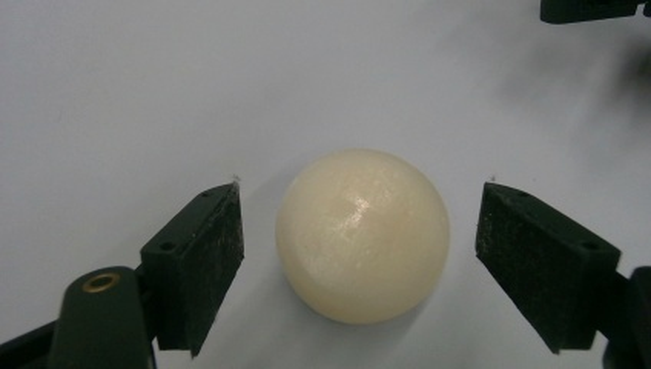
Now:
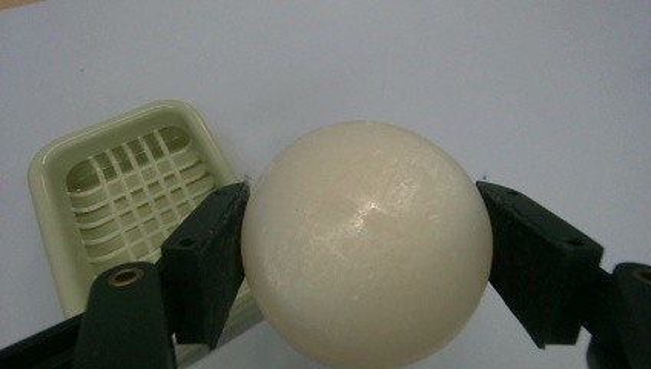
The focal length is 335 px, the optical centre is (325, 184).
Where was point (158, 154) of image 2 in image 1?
out of view
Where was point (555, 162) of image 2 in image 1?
[294, 161]
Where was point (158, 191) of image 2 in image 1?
out of view
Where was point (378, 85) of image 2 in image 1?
[56, 116]
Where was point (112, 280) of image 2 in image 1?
on the gripper
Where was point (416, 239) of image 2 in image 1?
moved
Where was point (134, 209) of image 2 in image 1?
out of view
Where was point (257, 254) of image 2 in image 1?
moved
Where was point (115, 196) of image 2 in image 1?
out of view
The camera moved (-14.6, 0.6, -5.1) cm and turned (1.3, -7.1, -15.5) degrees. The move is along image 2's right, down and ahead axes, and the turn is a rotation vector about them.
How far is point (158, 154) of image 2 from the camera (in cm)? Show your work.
Same point in image 1: out of view, so can't triangulate
Depth by eye ≈ 18.7 cm
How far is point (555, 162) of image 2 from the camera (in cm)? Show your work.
Same point in image 1: (294, 161)
Lens distortion: small
With the camera's turn undone = (294, 161) rotated by (-1.3, 7.1, 15.5) degrees = (341, 167)
Shift in x = 341 - 555 = -214 px
Pixels from centre = 341 - 325 = 16 px
Depth = (focal length × move right - pixels from centre × move ahead) / shift = (335 × (-14.6) - 16 × (-5.1)) / (-214) = (-4891 - (-81.6)) / (-214) = -4809.4 / (-214) = 22.5 cm
